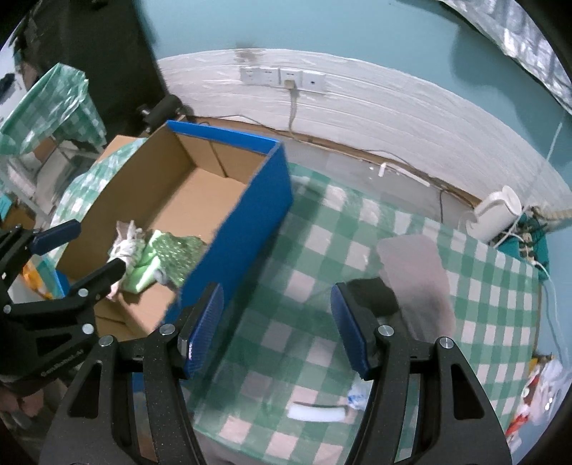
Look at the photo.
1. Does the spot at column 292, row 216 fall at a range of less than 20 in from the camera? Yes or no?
Yes.
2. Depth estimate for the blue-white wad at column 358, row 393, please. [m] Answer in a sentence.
The depth of the blue-white wad at column 358, row 393 is 0.182 m.
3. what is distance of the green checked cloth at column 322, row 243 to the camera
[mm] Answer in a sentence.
From the viewpoint of this photo, the green checked cloth at column 322, row 243 is 290 mm away.
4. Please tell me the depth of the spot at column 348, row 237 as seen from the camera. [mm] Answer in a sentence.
The range from the camera to the spot at column 348, row 237 is 293 mm.
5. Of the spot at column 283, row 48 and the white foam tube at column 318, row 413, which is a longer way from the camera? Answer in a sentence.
Of the pair the spot at column 283, row 48 and the white foam tube at column 318, row 413, the one farther out is the spot at column 283, row 48.
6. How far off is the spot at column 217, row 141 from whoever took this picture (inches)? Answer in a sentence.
From the lens, the spot at column 217, row 141 is about 10.9 in away.
